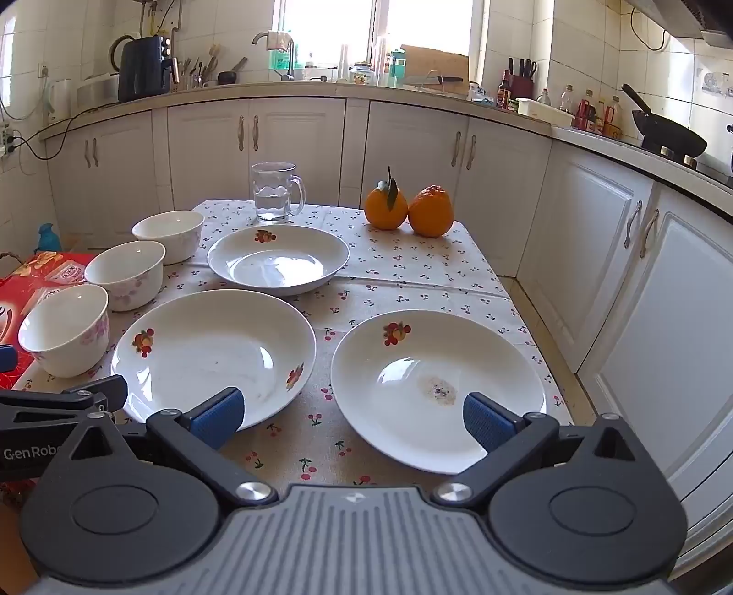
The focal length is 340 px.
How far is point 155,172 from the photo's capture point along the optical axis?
3.992 feet

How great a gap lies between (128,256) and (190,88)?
1415mm

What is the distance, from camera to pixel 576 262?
98.0 cm

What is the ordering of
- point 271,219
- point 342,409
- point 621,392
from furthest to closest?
point 621,392, point 271,219, point 342,409

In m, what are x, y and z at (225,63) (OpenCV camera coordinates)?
(-0.666, -1.294, 1.312)

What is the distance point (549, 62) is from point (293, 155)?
1258mm

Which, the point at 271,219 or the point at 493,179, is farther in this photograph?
the point at 493,179

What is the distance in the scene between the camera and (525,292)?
4.497 feet

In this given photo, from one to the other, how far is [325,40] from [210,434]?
1.908 metres

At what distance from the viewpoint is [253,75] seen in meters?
1.371

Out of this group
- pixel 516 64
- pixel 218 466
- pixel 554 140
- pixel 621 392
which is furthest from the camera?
pixel 516 64

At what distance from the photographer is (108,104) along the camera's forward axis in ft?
3.422

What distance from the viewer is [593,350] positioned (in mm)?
868

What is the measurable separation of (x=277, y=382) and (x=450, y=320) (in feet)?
0.576

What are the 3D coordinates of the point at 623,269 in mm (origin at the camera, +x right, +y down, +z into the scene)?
(750, -125, 730)

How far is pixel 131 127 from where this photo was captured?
3.544 feet

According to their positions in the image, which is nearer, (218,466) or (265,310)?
(218,466)

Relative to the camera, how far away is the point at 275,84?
1002mm

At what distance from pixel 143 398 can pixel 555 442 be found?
0.894 feet

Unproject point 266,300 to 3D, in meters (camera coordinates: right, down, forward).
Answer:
(-0.086, -0.014, 0.327)

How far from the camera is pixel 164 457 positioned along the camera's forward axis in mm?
72

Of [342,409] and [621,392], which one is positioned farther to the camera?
[621,392]

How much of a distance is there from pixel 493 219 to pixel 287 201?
1.038m
